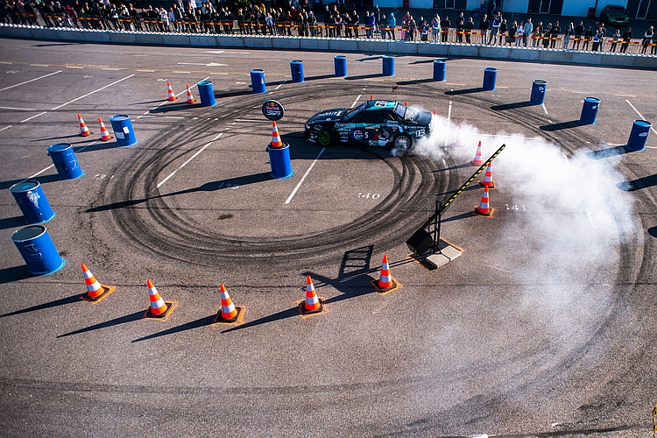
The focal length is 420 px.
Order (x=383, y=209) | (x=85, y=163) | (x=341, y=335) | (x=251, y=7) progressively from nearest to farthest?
(x=341, y=335)
(x=383, y=209)
(x=85, y=163)
(x=251, y=7)

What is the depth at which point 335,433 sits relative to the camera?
5734 millimetres

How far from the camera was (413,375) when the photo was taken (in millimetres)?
6477

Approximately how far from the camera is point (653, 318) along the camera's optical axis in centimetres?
728

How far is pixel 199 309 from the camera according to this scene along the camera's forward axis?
7902 millimetres

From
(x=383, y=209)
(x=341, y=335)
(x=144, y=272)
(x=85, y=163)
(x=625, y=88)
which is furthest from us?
(x=625, y=88)

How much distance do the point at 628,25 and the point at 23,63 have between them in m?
43.6

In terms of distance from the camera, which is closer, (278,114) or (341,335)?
(341,335)

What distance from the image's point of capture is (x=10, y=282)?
29.0 feet

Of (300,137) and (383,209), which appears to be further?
(300,137)

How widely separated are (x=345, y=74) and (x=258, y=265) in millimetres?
15851

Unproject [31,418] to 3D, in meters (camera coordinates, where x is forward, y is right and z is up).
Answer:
(6.07, -4.34, -2.91)

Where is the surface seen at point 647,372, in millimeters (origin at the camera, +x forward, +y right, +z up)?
(6348, 4867, -2344)

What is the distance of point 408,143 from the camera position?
13.7m

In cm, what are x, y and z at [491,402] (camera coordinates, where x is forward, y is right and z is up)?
(603, 236, -266)

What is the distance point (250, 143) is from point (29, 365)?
9.74 metres

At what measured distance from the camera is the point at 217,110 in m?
18.0

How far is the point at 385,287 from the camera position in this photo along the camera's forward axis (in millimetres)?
8180

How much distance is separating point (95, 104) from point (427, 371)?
1934 centimetres

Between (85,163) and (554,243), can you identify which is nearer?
(554,243)

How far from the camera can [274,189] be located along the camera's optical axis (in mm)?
11859

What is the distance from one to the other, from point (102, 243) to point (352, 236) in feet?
19.6

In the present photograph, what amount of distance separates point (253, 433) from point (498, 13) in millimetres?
31368
